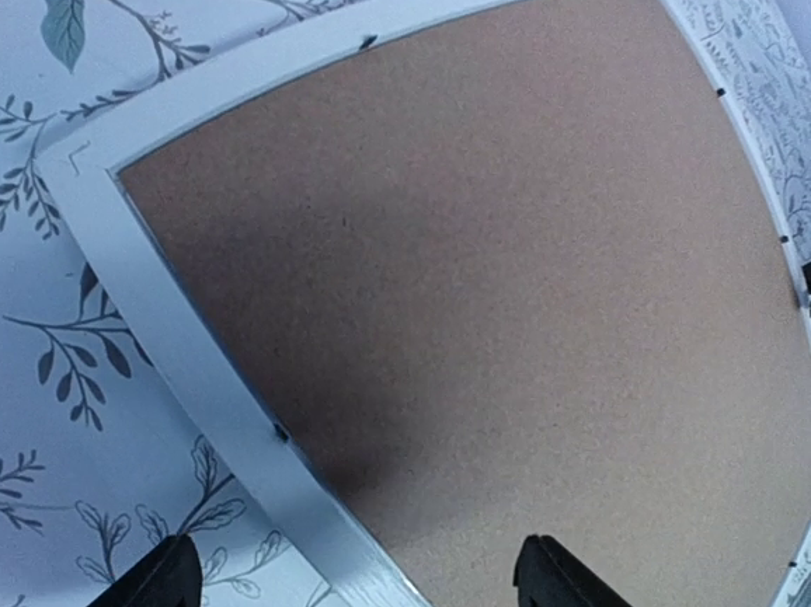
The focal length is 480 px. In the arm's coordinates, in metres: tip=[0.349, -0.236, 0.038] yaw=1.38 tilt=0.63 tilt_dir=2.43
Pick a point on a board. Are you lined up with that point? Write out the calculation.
Board: pixel (501, 274)
Spot straight below the gripper: (327, 529)
Gap right in the picture ~ 0.057 m
Gap up in the picture ~ 0.072 m
Picture right, in the arm's axes = (cos(yaw), sin(yaw)) = (cos(1.38), sin(1.38)) = (0.190, 0.982)
Picture up, in the arm's axes = (-sin(yaw), cos(yaw)) = (-0.982, 0.190)
Move = gap right * picture right + gap up * picture up = 0.057 * (0.190, 0.982) + 0.072 * (-0.982, 0.190) = (-0.060, 0.070) m
Goal = tip + move = (0.349, -0.236) + (-0.060, 0.070) = (0.289, -0.166) m
Length of the move = sqrt((-0.060)**2 + 0.070**2) = 0.092 m
Lined up (within 0.02 m)? 0.092 >= 0.02, so no
